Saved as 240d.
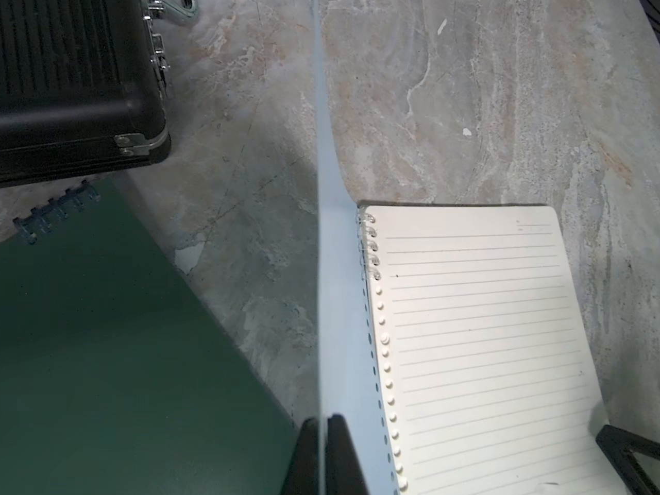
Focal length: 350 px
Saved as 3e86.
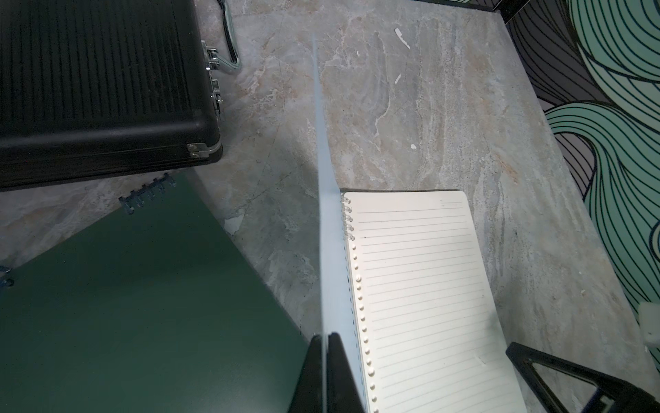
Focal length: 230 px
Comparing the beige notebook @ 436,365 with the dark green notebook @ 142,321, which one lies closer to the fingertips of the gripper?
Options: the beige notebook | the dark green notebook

the dark green notebook

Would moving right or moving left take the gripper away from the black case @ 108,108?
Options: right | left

right

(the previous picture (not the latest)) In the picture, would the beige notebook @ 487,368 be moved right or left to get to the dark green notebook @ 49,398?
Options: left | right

left

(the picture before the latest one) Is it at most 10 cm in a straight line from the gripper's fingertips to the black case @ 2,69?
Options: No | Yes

No

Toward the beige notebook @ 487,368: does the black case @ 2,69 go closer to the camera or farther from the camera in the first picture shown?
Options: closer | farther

farther

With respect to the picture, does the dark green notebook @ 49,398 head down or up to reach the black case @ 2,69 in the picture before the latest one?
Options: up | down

up

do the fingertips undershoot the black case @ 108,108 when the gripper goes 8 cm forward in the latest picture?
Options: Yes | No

Yes

